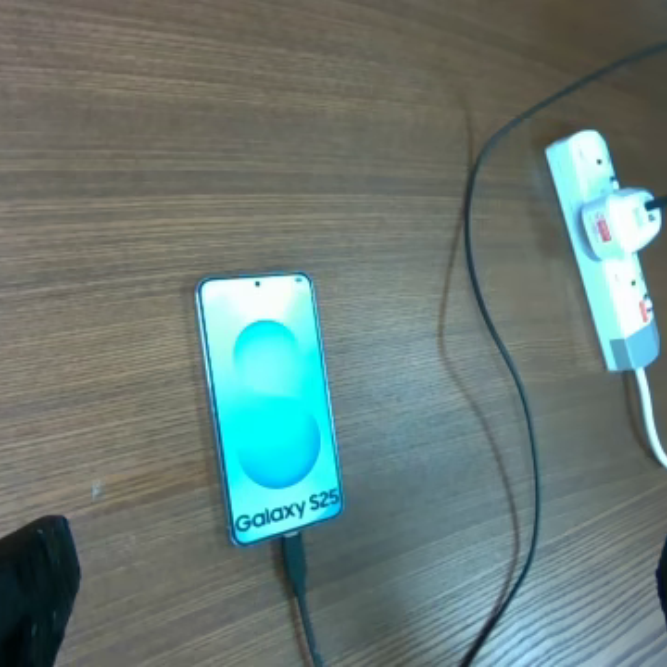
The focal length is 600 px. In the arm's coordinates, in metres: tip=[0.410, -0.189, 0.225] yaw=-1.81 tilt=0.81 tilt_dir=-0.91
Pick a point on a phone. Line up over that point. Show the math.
Phone: at (258, 312)
Going straight down, the gripper lands at: (103, 460)
Error right in the picture: about 0.074 m
Error up in the picture: about 0.081 m
Picture right, in the arm's axes = (cos(yaw), sin(yaw)) = (cos(-1.81), sin(-1.81)) = (-0.237, -0.972)
Picture up, in the arm's axes = (-sin(yaw), cos(yaw)) = (0.972, -0.237)
Move = error right * picture right + error up * picture up = 0.074 * (-0.237, -0.972) + 0.081 * (0.972, -0.237) = (0.061, -0.091) m
Goal = tip + move = (0.410, -0.189) + (0.061, -0.091) = (0.471, -0.280) m
Length of the move = sqrt(0.061^2 + (-0.091)^2) = 0.110 m
Lined up already (within 0.02 m)? 0.110 >= 0.02, so no
